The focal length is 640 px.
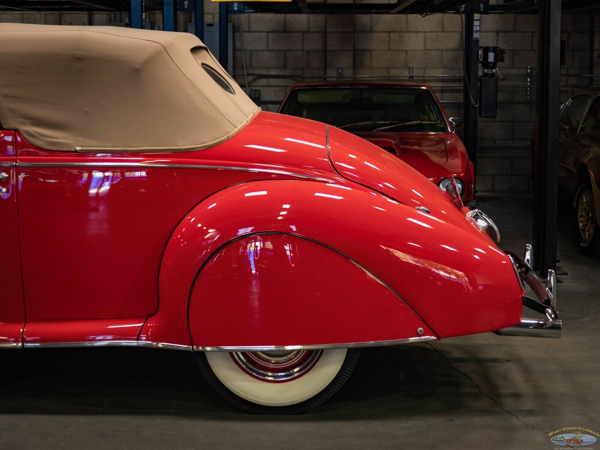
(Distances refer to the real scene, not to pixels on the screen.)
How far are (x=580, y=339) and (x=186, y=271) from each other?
255 cm

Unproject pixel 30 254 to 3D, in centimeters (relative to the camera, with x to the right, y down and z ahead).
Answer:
(-112, 12, 265)

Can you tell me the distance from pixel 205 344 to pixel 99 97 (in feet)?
3.72

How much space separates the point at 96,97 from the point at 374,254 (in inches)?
53.1

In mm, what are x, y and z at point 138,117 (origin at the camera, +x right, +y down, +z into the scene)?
(-685, -457, 2715)

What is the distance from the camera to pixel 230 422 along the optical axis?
2.77 m

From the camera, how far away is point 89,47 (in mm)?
2688

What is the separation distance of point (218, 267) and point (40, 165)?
85 cm

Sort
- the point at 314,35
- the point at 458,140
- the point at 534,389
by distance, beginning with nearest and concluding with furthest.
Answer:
the point at 534,389 < the point at 458,140 < the point at 314,35

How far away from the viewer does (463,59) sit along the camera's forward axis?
360 inches

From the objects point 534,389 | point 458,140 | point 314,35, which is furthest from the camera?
point 314,35

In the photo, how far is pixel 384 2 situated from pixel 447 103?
220 centimetres

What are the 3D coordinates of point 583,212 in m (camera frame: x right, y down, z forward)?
(2.65, -0.12, 5.98)

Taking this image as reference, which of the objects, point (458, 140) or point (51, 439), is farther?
point (458, 140)

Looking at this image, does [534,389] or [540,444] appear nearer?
[540,444]

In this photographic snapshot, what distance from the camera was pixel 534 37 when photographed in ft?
31.7

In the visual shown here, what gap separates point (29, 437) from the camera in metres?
2.64

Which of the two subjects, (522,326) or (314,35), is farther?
(314,35)

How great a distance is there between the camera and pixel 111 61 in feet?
8.83

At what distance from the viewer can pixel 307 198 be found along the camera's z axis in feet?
8.37

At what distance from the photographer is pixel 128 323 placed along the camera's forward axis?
8.77ft

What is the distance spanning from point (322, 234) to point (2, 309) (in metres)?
1.40

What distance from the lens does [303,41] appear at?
32.3 feet
